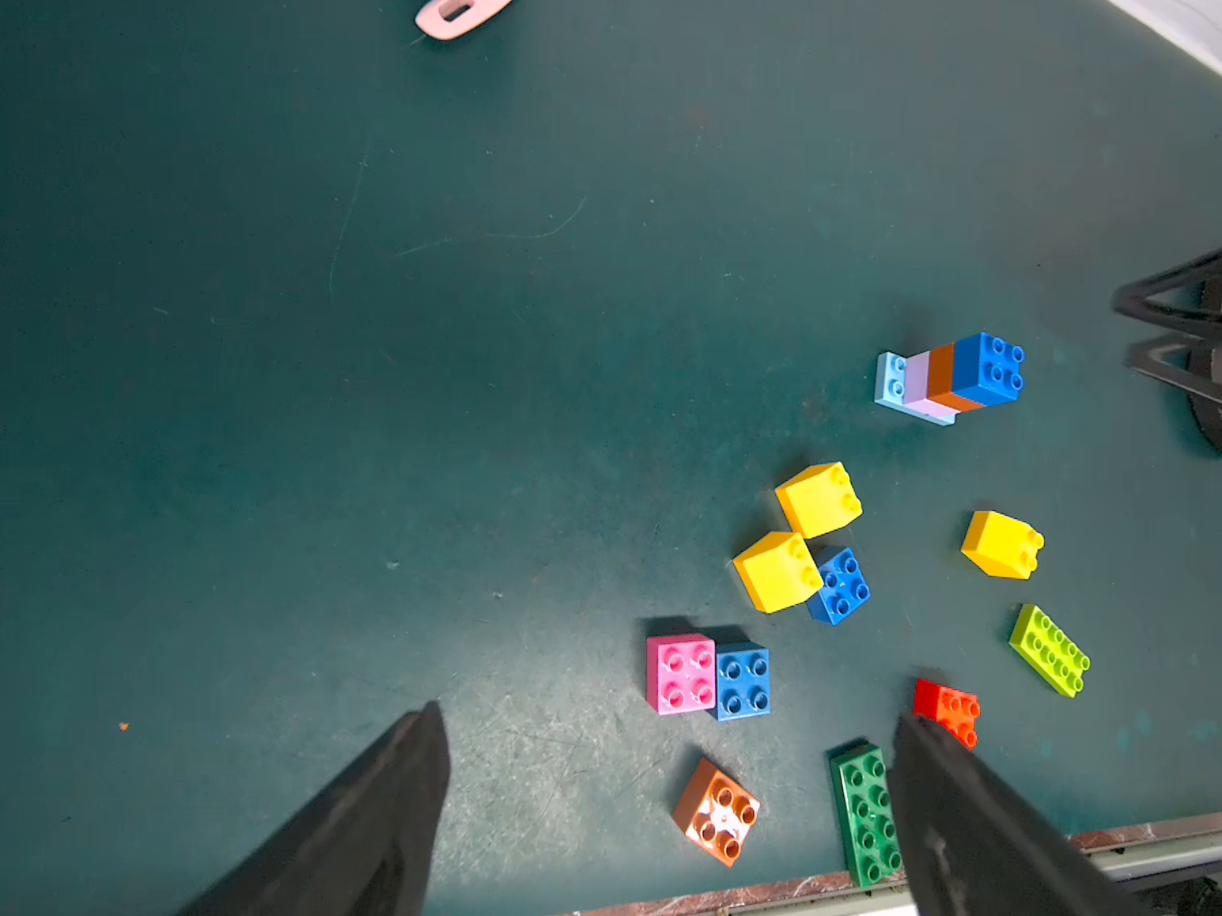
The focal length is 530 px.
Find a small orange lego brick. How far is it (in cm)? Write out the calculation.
Pixel: (717, 809)
Opposite edges: (685, 790), (747, 834)
Size in pixels = √((747 − 685)² + (834 − 790)²) = 76 px
Real size ≈ 3.8 cm
Depth = focal length × real size / size in pixels = 530 × 3.8 / 76 = 26.5 cm
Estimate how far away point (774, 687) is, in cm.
30.2
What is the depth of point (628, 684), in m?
0.27
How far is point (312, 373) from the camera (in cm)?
24.1
